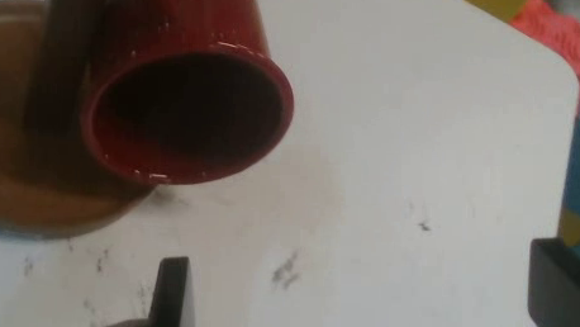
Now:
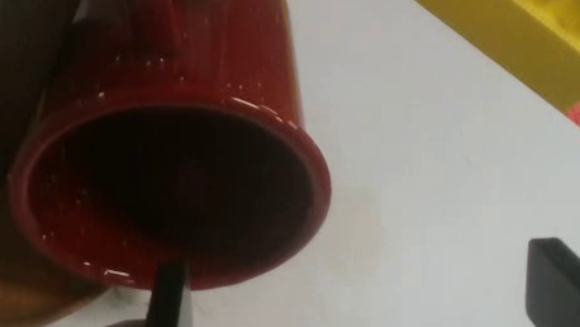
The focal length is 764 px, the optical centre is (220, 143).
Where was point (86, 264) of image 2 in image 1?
[136, 171]
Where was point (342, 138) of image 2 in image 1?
[311, 62]
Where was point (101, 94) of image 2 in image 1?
[133, 53]
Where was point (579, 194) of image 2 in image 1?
[509, 79]
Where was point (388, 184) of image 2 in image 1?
[351, 92]
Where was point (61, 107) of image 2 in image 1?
[107, 65]
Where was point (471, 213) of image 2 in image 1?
[420, 105]
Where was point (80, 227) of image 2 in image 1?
[127, 148]
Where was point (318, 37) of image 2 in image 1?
out of view
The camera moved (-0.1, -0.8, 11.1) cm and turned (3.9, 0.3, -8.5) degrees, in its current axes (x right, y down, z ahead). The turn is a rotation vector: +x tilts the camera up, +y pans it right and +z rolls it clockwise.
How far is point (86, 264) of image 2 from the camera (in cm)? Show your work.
In image 1: (136, 171)
Lens distortion: small
Corrected for the turn = (136, 171) rotated by (-3.9, -0.3, 8.5) degrees = (124, 210)
Shift in y = 210 - 264 = -54 px
Pixels from centre = 210 - 143 = 67 px
Depth = (focal length * move down - pixels from centre * move ahead) / shift = (764 * (-0.8) - 67 * 11.1) / (-54) = (-611.2 - 743.7) / (-54) = -1354.9 / (-54) = 25.1 cm
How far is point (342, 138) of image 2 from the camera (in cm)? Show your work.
In image 1: (311, 62)
Lens distortion: small
Corrected for the turn = (311, 62) rotated by (-3.9, -0.3, 8.5) degrees = (314, 128)
Shift in x = 314 - 342 = -28 px
Pixels from centre = 314 - 220 = 94 px
Depth = (focal length * move right - pixels from centre * move ahead) / shift = (764 * (-0.1) - 94 * 11.1) / (-28) = (-76.4 - 1043.4) / (-28) = -1119.8 / (-28) = 40.0 cm
